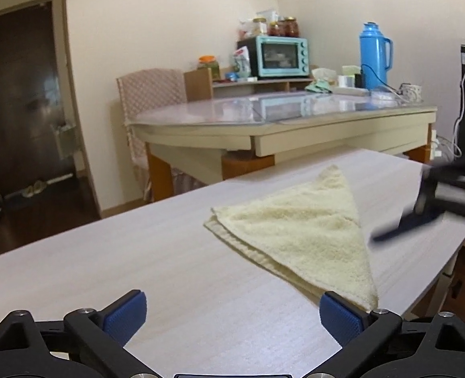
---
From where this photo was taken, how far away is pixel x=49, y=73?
~260 cm.

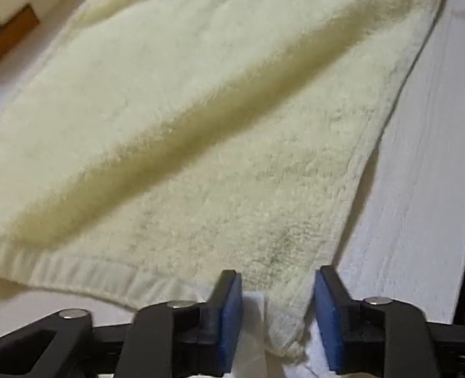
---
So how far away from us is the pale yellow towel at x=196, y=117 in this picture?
~24 cm.

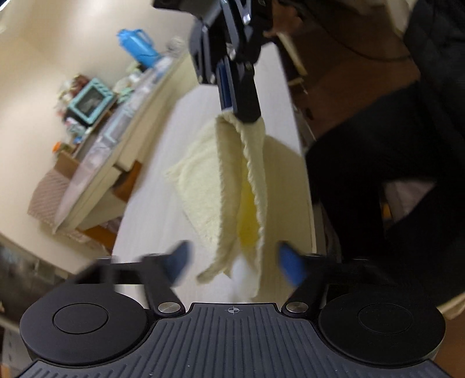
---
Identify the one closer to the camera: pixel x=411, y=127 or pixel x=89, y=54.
Pixel x=411, y=127.

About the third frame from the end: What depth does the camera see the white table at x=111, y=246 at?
~36 cm.

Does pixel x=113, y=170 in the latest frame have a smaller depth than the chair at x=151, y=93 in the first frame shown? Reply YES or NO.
YES.

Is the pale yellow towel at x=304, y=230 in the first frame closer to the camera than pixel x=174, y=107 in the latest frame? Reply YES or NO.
YES.

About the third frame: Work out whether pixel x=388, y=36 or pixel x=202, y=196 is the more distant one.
Pixel x=388, y=36.

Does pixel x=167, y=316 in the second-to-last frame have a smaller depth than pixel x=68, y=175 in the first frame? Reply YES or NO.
YES.

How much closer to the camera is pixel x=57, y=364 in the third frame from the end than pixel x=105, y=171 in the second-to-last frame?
18 cm.

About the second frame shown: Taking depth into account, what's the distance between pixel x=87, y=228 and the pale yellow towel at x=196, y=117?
~7 cm.

